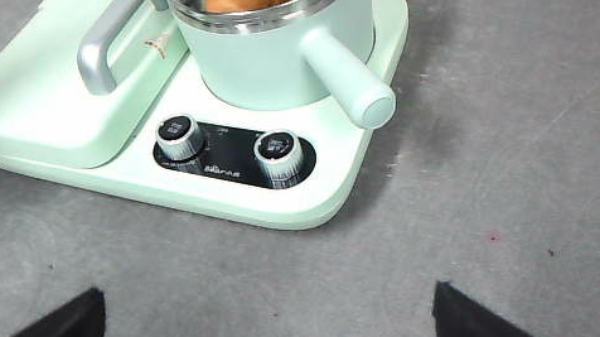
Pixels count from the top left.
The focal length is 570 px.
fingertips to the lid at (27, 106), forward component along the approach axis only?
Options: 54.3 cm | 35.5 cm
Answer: 35.5 cm
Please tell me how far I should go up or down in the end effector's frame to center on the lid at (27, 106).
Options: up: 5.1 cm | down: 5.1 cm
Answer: down: 5.1 cm
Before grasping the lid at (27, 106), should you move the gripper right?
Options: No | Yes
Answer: No
